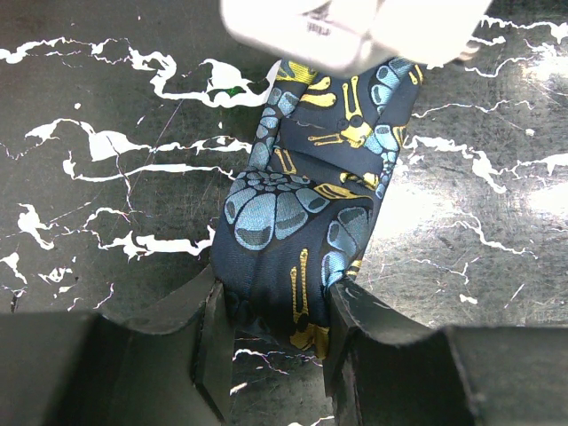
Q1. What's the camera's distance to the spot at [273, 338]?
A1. 0.113 meters

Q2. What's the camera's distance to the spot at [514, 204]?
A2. 0.164 meters

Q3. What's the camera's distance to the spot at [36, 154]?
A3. 0.154 meters

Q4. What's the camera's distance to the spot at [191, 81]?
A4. 0.159 meters

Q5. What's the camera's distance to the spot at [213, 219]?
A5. 0.156 meters

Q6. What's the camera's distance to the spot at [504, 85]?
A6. 0.167 meters

